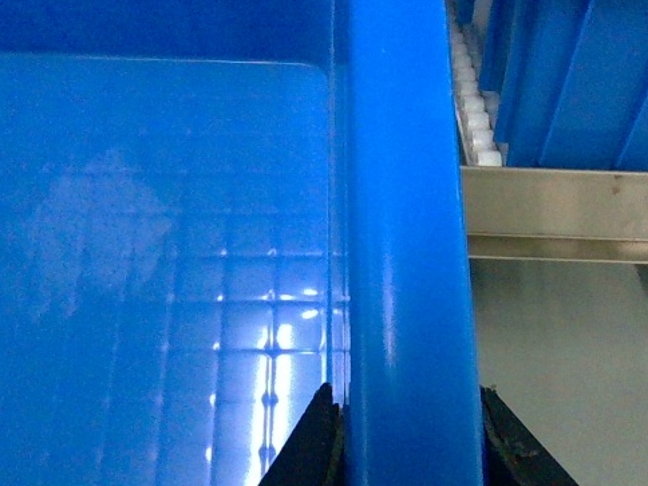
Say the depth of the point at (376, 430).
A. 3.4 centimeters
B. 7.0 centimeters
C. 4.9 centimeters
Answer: B.
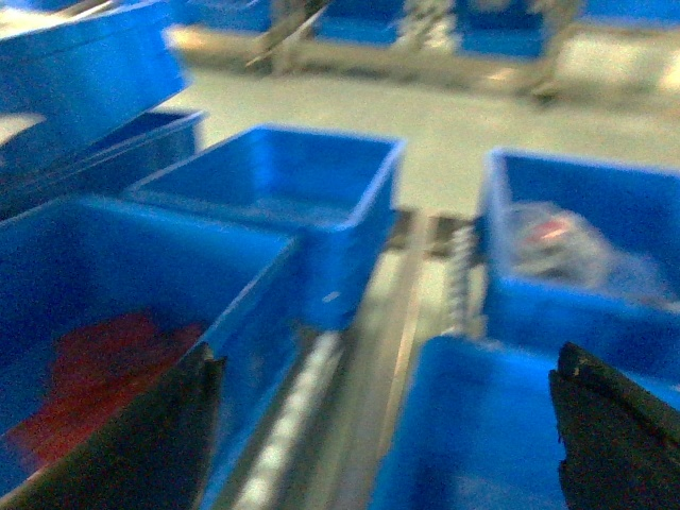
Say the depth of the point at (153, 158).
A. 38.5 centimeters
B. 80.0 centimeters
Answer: B.
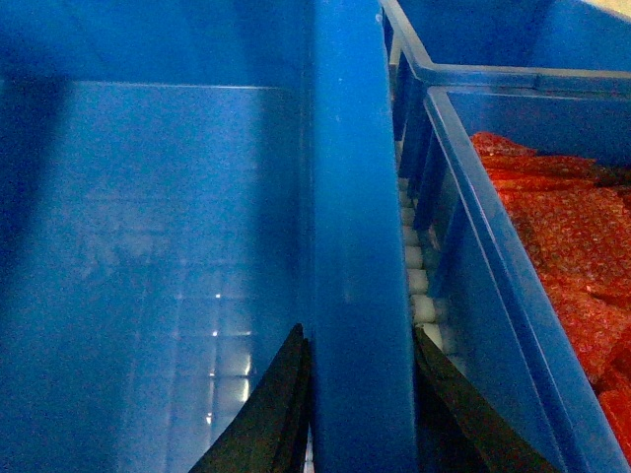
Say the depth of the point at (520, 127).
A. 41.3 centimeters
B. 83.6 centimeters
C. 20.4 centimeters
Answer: A.
